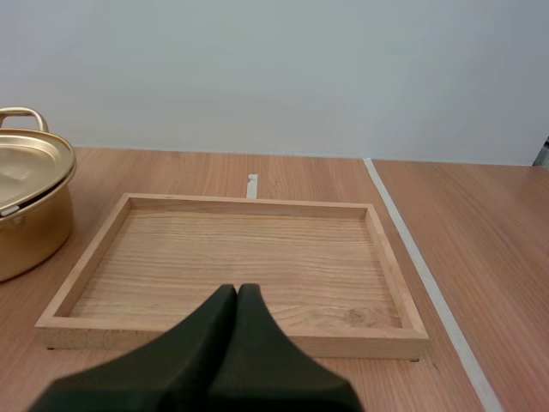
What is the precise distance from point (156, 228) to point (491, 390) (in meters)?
0.298

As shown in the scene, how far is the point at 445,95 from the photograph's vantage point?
0.433 metres

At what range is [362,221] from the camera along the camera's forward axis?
0.350m

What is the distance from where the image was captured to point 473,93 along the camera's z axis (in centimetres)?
43.2

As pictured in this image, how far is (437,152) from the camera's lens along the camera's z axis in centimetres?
48.3

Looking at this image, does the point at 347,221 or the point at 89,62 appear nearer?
the point at 347,221

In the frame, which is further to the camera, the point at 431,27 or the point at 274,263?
the point at 431,27

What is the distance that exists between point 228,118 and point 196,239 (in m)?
0.204

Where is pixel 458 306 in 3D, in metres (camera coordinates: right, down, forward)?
(0.152, 0.082, 0.276)

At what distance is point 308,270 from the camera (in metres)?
0.289

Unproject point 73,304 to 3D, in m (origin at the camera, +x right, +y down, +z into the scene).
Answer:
(-0.150, 0.070, 0.243)

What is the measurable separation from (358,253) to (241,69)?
26.6 centimetres

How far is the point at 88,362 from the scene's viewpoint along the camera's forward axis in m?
0.221

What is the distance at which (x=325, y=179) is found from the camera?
1.423 feet

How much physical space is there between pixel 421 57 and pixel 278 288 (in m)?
0.334

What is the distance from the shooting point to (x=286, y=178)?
0.431 m

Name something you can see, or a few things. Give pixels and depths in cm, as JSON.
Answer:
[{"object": "wooden tray", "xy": [227, 264], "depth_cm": 29.0}, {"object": "pot", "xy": [26, 225], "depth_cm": 25.4}]

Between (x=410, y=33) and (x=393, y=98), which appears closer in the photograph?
(x=410, y=33)
